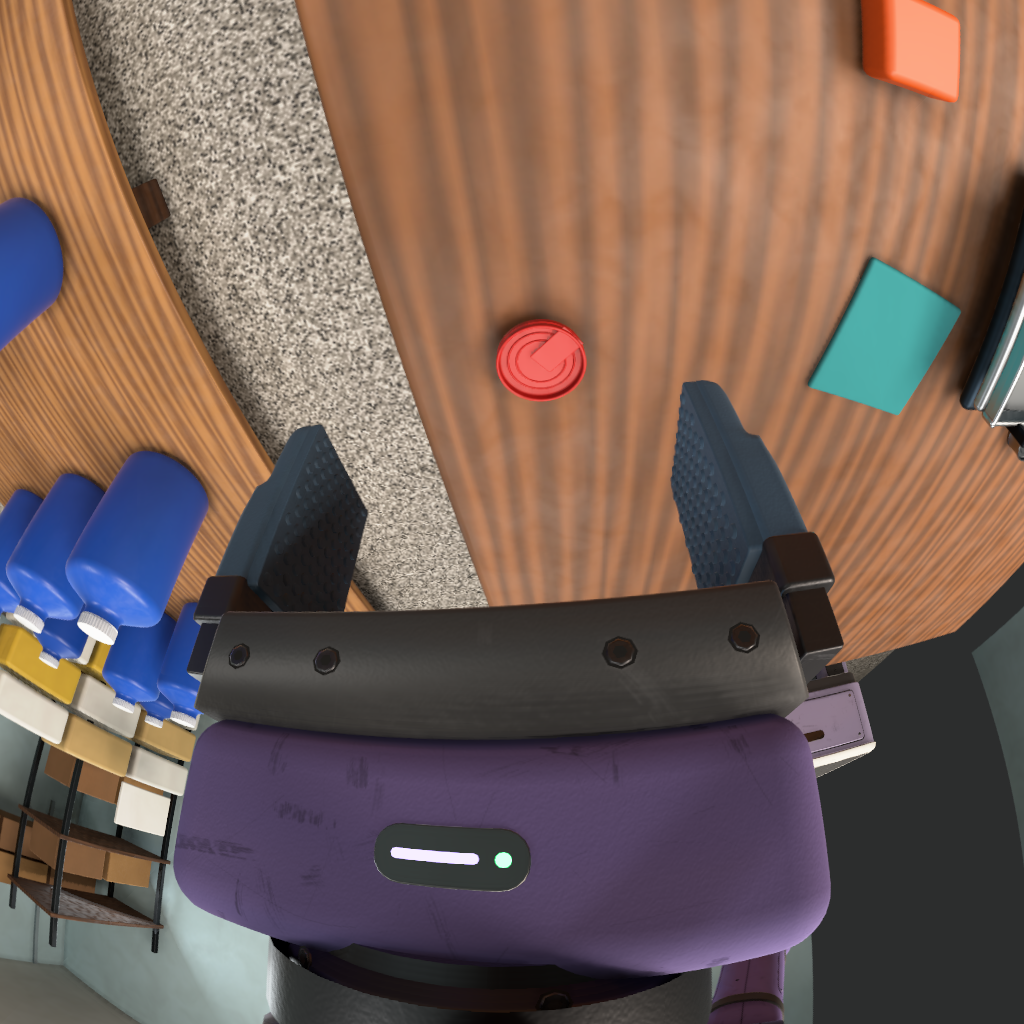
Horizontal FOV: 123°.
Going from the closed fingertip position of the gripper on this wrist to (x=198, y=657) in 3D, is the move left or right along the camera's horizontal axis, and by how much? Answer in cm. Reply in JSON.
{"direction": "left", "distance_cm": 6.0}

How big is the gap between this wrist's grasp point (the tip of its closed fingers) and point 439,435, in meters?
0.166

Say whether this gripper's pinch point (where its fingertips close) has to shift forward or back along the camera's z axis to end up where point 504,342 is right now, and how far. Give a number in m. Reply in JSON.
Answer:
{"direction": "forward", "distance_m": 0.092}

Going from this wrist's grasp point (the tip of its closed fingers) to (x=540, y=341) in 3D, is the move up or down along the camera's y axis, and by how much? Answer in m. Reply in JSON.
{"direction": "up", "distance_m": 0.068}

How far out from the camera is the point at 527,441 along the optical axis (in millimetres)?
292

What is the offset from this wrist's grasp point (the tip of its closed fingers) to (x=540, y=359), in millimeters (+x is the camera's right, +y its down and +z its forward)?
(16, -60, 101)

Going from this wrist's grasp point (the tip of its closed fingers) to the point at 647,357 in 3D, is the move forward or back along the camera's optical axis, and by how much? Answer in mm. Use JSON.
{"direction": "forward", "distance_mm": 113}

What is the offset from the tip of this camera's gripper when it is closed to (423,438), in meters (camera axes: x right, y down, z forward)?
(-0.249, -0.192, 1.198)

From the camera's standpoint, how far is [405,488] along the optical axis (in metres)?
1.485

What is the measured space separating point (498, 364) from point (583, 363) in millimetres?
43

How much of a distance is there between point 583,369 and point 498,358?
43mm

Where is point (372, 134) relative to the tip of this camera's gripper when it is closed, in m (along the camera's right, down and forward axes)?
(-0.058, -0.146, 0.024)

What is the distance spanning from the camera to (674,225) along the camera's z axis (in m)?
0.186

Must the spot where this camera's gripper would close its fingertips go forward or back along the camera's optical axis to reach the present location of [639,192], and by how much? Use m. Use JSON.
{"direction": "forward", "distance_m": 0.045}

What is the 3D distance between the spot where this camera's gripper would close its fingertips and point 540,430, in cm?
15.9

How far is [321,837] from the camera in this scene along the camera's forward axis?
0.048 m

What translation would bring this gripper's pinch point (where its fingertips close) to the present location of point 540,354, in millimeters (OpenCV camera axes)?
(16, -62, 99)

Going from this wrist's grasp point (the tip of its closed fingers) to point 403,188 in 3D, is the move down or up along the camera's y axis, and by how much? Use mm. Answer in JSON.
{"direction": "up", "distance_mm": 128}

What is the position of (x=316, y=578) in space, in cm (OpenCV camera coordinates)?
(-4.9, 1.7, 11.3)

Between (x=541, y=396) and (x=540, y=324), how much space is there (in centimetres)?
4.4
